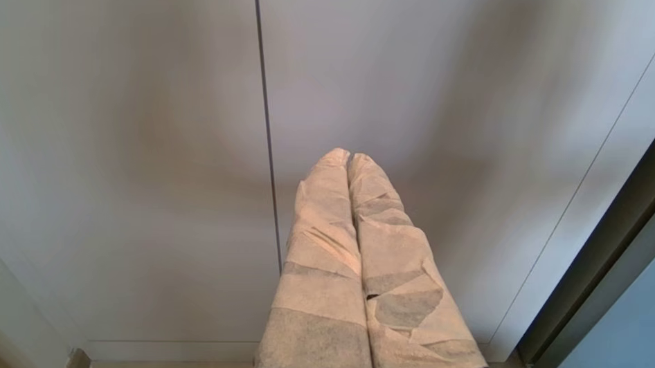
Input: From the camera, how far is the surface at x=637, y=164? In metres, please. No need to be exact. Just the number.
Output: 0.69
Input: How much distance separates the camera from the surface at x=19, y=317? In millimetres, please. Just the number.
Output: 739
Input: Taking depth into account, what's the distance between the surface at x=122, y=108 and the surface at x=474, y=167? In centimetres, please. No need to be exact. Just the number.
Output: 47
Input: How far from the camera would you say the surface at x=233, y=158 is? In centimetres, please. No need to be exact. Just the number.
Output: 60
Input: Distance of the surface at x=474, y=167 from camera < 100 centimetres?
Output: Yes
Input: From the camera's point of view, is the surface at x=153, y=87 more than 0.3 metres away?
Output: Yes
